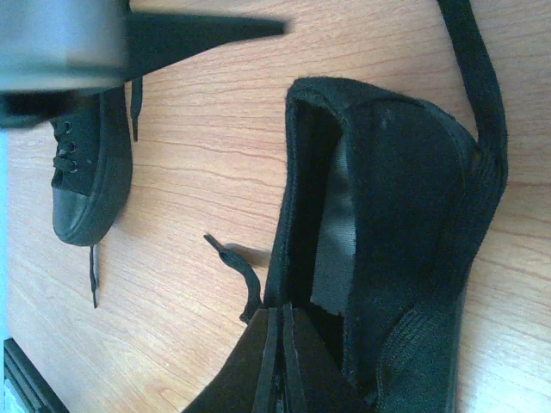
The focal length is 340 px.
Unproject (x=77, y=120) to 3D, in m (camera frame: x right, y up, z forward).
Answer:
(-0.157, 0.068, 0.264)

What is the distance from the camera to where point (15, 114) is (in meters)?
0.102

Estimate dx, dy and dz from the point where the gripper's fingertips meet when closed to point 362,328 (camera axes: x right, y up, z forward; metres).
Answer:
(0.028, -0.007, 0.016)

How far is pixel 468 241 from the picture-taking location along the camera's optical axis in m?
0.111

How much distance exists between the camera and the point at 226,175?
0.218 meters

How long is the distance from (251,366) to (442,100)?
0.127m

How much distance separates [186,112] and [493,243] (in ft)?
0.669

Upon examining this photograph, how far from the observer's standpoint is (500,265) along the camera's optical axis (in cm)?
12.7

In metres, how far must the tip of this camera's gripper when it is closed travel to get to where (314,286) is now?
0.047

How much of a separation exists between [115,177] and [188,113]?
3.57 inches

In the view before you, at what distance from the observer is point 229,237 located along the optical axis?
0.718 ft

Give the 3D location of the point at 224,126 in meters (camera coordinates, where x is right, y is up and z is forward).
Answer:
(-0.033, 0.052, 0.218)

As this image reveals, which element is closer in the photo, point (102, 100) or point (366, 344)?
point (366, 344)

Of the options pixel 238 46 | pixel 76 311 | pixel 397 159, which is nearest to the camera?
pixel 397 159

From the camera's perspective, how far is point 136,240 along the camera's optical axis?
293mm

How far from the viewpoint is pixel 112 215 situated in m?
0.286

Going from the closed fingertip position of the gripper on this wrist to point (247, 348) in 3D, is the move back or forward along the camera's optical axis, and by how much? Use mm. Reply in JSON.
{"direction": "back", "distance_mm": 29}

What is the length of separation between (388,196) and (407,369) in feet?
0.205

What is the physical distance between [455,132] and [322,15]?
0.322 ft

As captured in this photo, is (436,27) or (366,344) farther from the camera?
(436,27)

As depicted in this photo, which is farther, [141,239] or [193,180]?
[141,239]

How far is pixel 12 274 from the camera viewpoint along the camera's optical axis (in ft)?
1.776

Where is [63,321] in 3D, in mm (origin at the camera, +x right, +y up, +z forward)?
(-260, -141, 408)

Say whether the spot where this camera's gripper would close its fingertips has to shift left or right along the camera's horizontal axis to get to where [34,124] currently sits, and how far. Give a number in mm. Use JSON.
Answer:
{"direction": "left", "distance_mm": 80}

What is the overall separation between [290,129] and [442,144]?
49 mm

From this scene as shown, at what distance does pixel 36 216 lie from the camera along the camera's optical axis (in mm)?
454

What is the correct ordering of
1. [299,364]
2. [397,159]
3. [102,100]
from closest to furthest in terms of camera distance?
1. [299,364]
2. [397,159]
3. [102,100]
